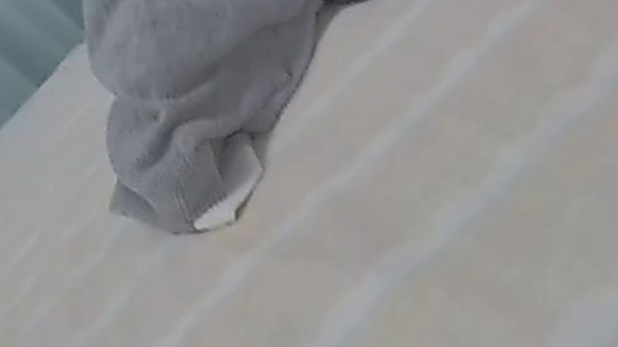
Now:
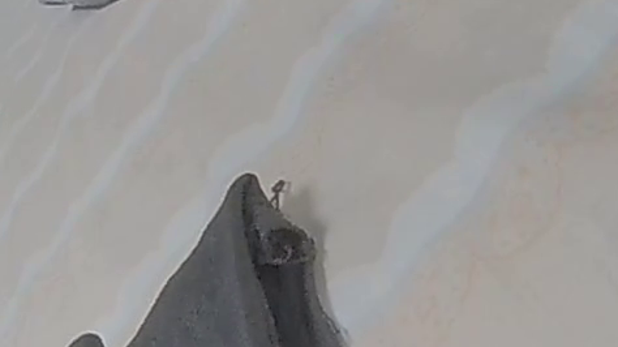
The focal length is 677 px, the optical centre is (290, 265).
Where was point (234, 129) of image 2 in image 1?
out of view
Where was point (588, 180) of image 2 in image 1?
out of view
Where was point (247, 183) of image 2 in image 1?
out of view
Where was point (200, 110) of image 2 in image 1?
out of view
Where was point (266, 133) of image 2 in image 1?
out of view
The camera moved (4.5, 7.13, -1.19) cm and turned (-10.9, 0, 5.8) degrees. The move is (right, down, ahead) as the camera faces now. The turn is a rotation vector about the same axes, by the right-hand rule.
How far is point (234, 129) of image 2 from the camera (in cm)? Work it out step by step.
In image 1: out of view, so can't triangulate
Estimated depth ~ 21.9 cm
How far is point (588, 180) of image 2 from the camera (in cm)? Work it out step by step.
In image 1: out of view, so can't triangulate
Estimated depth ~ 12.2 cm
